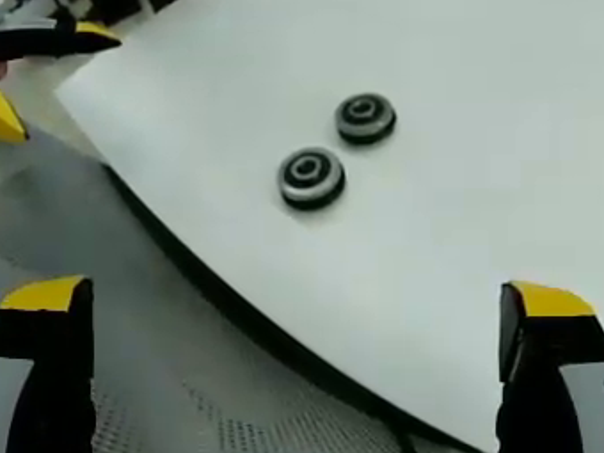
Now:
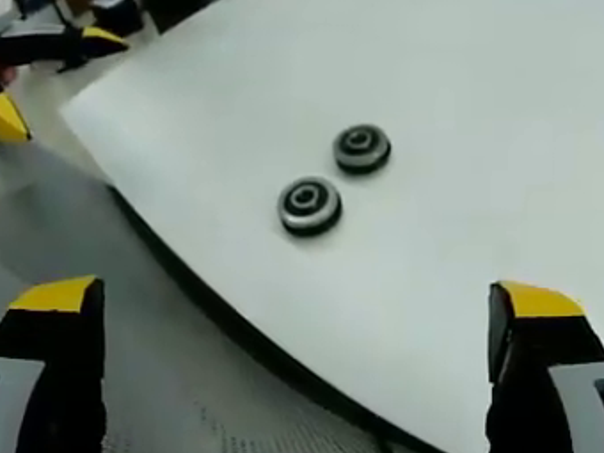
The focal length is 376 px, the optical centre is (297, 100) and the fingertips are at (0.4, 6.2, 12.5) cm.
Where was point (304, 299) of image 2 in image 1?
[306, 276]
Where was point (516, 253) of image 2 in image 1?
[520, 231]
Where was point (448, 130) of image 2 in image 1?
[453, 100]
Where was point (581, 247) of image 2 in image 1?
[585, 228]
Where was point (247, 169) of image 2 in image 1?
[245, 143]
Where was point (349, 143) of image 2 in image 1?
[351, 112]
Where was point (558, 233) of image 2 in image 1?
[562, 212]
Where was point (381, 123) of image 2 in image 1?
[384, 92]
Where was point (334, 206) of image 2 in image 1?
[337, 178]
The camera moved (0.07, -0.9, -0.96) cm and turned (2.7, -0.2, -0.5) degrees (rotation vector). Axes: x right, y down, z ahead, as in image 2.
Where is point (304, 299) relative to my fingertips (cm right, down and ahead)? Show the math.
Same point in image 1: (306, 276)
Lens distortion: too large to triangulate
Depth by eye ≈ 20.4 cm
Right of the camera ≈ 0.4 cm
Down from the camera ≈ 12.0 cm
From the fingertips = (right, down, depth) − fingertips = (0.4, 12.0, 20.4) − (0.4, 6.2, 12.5) = (0.0, 5.8, 7.9) cm
Between the fingers? no
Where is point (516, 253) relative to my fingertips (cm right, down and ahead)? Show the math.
Same point in image 1: (520, 231)
Lens distortion: too large to triangulate
Depth by eye ≈ 18.4 cm
Right of the camera ≈ 13.0 cm
Down from the camera ≈ 9.2 cm
From the fingertips = (right, down, depth) − fingertips = (13.0, 9.2, 18.4) − (0.4, 6.2, 12.5) = (12.6, 3.0, 5.9) cm
Between the fingers? no
